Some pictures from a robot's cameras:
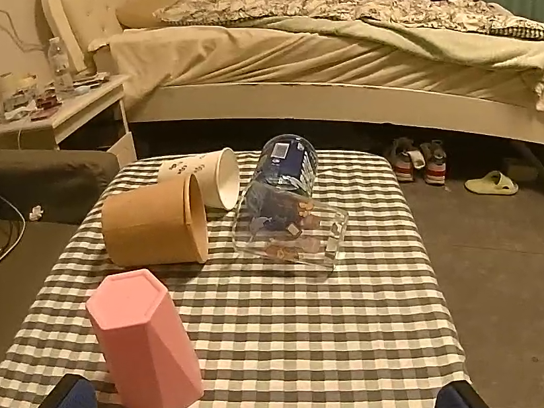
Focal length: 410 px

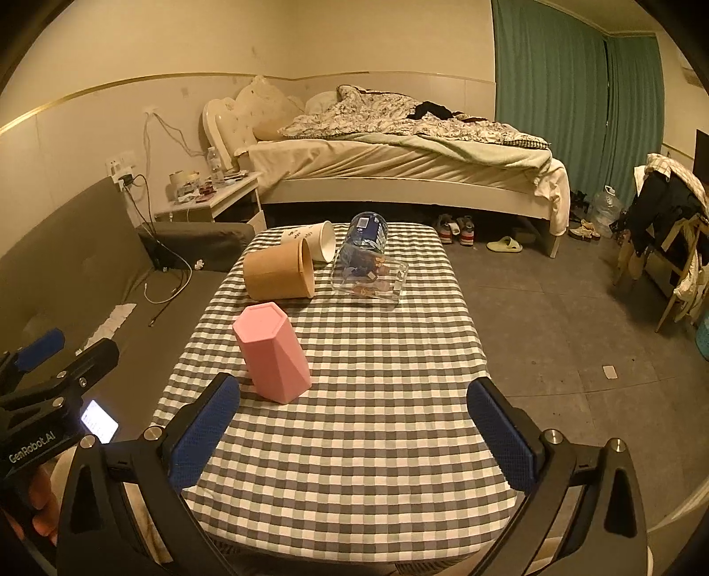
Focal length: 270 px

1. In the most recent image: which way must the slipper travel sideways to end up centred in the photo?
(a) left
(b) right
(a)
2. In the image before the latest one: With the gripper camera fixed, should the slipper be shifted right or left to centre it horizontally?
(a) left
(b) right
(a)
